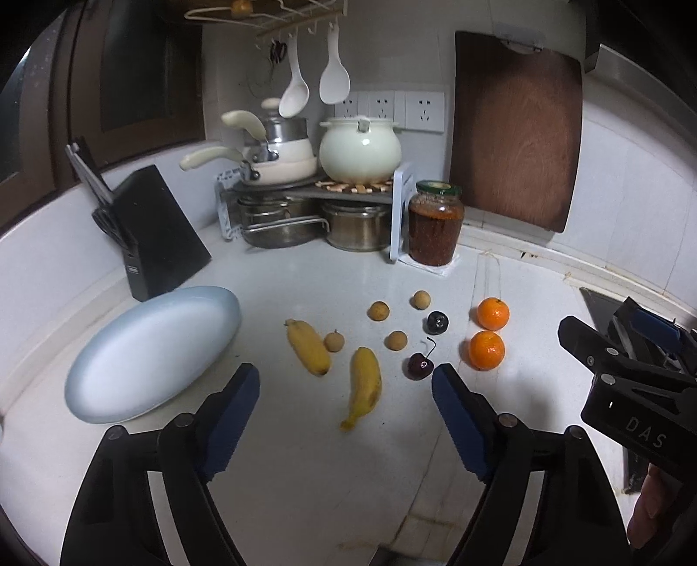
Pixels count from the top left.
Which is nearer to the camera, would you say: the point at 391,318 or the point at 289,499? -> The point at 289,499
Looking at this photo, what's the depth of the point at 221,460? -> Around 7 cm
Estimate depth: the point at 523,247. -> Around 49 cm
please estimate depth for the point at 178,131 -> Around 46 cm
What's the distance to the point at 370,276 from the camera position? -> Around 45 cm
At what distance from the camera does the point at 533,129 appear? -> Around 34 cm
